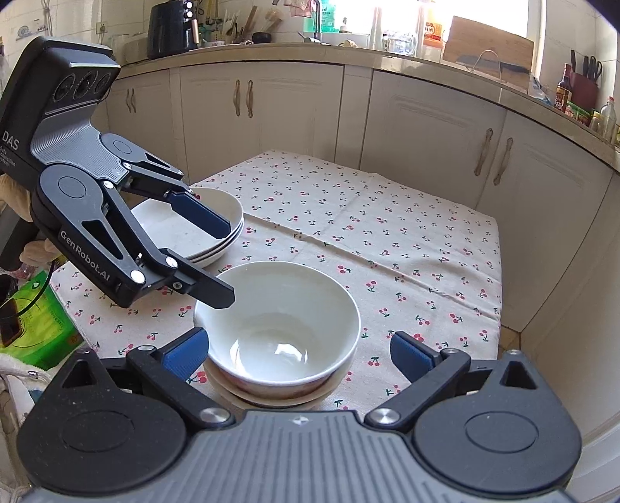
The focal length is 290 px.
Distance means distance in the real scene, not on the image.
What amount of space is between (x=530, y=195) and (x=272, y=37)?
1.345 m

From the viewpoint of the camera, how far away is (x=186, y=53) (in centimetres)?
84.3

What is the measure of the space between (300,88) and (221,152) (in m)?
0.462

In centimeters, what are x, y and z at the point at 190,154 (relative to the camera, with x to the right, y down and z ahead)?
(-51.6, -51.7, 120.8)

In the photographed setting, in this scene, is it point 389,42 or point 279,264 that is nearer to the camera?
point 279,264

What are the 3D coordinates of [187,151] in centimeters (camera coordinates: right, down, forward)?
(-53.0, -53.5, 120.3)

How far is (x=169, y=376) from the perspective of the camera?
0.073m

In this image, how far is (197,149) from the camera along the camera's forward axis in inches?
45.93

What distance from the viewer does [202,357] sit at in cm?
12.2

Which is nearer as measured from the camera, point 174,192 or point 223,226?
point 174,192

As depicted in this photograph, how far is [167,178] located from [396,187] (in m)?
0.479

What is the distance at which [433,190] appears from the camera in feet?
2.512

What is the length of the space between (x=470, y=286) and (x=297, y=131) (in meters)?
0.761

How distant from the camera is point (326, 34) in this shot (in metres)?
1.017

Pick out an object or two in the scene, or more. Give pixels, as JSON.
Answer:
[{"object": "green bag", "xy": [35, 321]}]

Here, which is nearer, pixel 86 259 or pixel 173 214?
pixel 86 259

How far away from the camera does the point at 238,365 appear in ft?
0.605

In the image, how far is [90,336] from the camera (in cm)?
25.2
